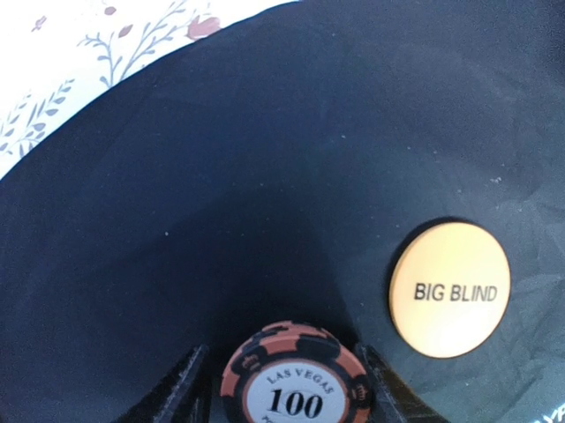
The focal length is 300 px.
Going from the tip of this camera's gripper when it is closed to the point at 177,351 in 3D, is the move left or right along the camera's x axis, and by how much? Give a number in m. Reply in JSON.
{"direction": "left", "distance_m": 0.038}

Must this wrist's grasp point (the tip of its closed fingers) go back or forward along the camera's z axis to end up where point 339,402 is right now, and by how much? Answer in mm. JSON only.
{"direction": "back", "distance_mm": 28}

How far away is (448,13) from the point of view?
0.097 meters

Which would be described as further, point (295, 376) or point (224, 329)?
point (224, 329)

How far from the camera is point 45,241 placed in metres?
0.108

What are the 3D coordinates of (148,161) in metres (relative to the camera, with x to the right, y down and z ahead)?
(-0.049, -0.017, 0.105)

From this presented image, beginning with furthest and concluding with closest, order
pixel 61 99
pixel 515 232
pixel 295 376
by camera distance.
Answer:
pixel 61 99 → pixel 515 232 → pixel 295 376

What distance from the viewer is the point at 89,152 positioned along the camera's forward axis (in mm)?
108

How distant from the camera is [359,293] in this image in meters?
0.094

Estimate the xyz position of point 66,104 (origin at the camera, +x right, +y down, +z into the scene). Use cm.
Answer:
(-10.2, -4.9, 11.3)

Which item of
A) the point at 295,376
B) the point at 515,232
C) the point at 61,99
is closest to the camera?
the point at 295,376

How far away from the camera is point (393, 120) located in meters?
0.097

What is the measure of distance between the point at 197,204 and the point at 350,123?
6.0cm

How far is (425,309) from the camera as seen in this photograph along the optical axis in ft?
0.296

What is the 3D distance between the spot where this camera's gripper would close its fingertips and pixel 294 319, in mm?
15

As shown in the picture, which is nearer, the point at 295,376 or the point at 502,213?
the point at 295,376

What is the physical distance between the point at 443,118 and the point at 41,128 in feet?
0.586

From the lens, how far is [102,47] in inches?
4.47

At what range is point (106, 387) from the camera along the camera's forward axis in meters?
0.101

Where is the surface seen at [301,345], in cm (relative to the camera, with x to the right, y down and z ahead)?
(0.5, 3.3, 6.7)

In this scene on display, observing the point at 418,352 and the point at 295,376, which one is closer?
the point at 295,376

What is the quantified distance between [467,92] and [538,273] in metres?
0.077

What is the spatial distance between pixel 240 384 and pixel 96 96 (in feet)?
0.416

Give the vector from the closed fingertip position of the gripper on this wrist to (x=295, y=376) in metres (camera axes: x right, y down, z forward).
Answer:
(0.003, -0.010, -0.027)

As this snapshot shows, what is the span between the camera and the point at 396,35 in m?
0.099

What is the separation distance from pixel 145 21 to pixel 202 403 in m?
0.158
